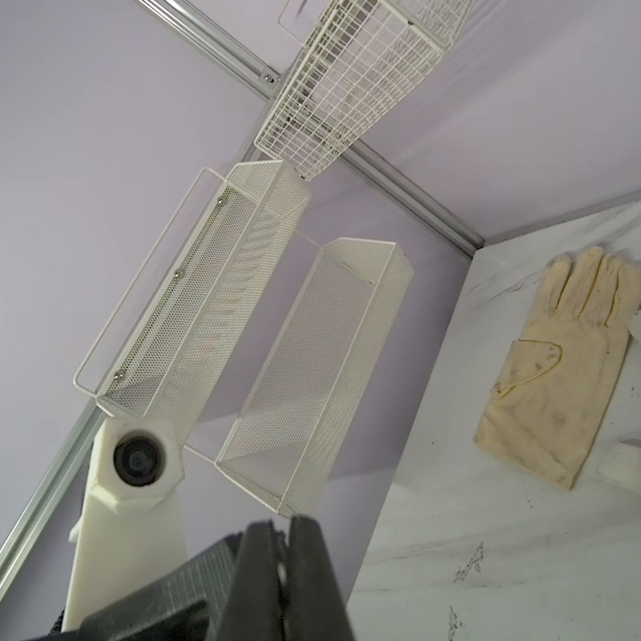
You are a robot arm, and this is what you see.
**Question:** To group a napkin with the yellow glove, which side of the photo, right or left, should it be placed on? Return JSON.
**Answer:** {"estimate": "right"}

**Question:** If someone blew on the yellow glove from the side facing the middle of the photo, which way would it drift in the image, left or right? Return JSON.
**Answer:** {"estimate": "right"}

